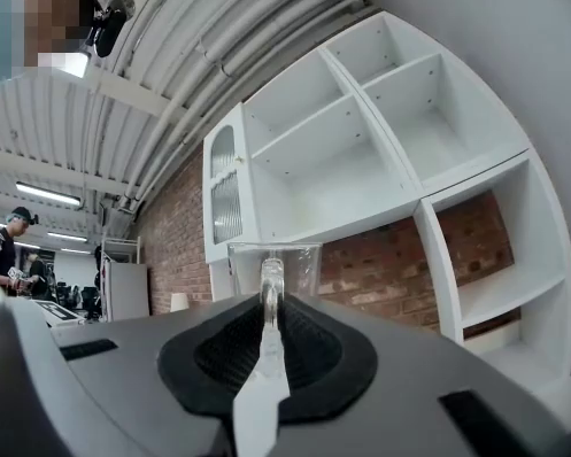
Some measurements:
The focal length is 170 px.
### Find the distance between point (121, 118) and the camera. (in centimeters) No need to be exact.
125 cm

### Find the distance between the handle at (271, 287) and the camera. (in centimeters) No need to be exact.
11 cm

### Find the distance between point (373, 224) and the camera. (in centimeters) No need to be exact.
48 cm

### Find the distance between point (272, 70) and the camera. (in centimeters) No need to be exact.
103 cm

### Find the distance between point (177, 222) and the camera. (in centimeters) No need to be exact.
165 cm

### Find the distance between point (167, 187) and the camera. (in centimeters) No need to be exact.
201 cm

